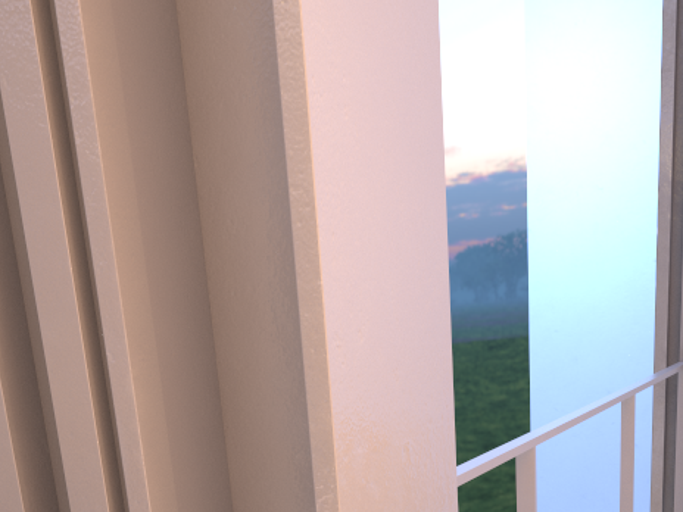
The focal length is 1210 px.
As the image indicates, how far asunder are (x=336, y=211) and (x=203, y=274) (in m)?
0.09

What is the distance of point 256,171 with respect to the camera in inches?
21.4

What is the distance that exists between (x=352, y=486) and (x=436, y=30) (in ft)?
0.68

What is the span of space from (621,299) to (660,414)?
20.8 ft

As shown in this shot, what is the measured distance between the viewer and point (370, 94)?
52 centimetres

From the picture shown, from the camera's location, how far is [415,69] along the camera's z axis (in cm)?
57

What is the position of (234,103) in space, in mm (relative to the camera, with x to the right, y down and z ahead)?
(-41, -52, 546)

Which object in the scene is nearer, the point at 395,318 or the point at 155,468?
the point at 155,468

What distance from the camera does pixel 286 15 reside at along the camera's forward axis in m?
0.46

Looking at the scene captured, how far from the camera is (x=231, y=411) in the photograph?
1.80 ft

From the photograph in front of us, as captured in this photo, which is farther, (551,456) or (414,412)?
(551,456)

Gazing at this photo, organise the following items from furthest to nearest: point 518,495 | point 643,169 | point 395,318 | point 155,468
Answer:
point 643,169 > point 518,495 > point 395,318 > point 155,468

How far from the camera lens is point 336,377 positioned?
461mm

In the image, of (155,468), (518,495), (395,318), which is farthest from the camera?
(518,495)

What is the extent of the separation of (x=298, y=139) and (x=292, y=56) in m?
0.02

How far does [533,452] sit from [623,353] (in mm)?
7475

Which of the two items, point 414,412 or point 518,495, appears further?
point 518,495

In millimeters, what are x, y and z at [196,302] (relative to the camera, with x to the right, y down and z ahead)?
(-59, 17, 541)

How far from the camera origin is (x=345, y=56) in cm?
49

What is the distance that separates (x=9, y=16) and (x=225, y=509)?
0.62ft

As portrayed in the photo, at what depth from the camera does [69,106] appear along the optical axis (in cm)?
49

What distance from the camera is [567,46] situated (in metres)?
8.63

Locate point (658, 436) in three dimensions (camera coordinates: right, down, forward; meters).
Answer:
(0.56, 0.28, 2.23)
